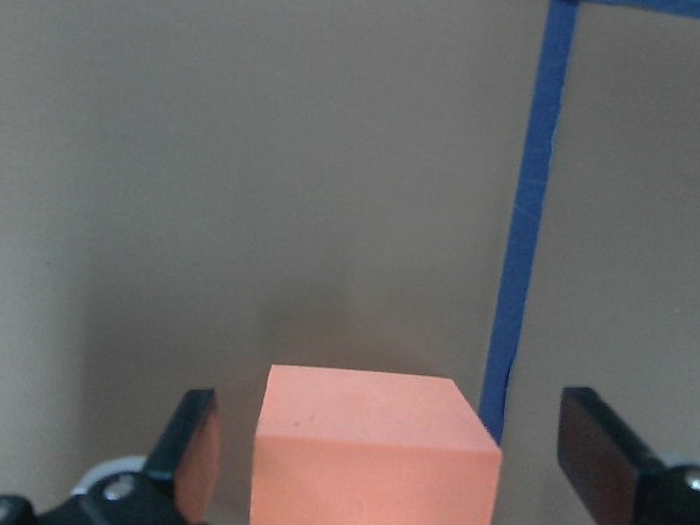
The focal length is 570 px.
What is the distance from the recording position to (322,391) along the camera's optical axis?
173 mm

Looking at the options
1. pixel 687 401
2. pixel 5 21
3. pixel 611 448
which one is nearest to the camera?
pixel 611 448

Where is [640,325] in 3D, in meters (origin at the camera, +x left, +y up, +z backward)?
(-0.102, -0.022, -0.200)

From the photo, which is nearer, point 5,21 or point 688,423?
point 5,21

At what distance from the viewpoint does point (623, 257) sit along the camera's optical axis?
19.7 cm

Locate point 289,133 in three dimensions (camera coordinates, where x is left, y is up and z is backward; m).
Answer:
(0.020, 0.043, -0.188)

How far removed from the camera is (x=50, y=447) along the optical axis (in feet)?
0.648

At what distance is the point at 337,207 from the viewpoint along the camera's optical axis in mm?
191

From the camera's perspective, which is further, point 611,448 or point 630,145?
point 630,145

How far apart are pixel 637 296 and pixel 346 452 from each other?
0.122m

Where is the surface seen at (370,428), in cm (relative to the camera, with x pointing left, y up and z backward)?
(-0.5, -4.3, -14.8)

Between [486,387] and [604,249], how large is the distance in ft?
0.206

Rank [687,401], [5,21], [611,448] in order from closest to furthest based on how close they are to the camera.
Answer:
[611,448], [5,21], [687,401]

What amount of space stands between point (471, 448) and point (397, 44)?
126 mm

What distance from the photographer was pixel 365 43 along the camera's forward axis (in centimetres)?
18.6

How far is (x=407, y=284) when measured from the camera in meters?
0.195

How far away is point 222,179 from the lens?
0.620 ft

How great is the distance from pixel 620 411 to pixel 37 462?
20.7 centimetres

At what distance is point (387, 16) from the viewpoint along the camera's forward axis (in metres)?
0.185

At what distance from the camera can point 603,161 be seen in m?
0.193

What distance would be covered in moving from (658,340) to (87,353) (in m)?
0.199

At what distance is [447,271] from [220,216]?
3.10 inches
